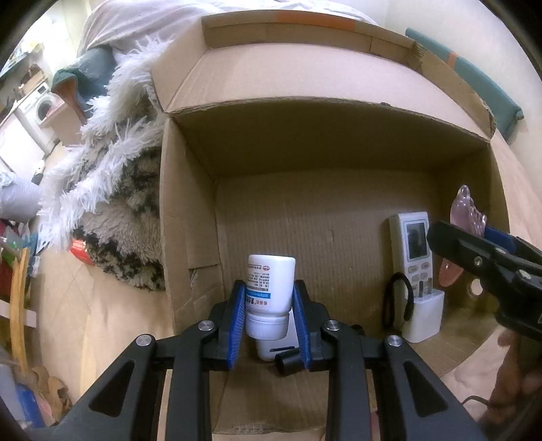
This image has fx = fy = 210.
Which is nearer to the camera, would you say: the blue-banded label at column 269, row 288 or the spot at column 423, row 315?
Answer: The blue-banded label
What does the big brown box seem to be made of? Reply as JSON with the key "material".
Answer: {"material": "cardboard"}
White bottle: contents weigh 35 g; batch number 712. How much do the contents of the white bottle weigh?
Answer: The contents of the white bottle weigh 35 g.
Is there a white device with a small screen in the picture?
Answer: Yes, there is.
Would the grey screen at column 411, row 244 be more than 100 millimeters from the camera in this shot?
Answer: Yep
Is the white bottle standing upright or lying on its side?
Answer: The white bottle is upright.
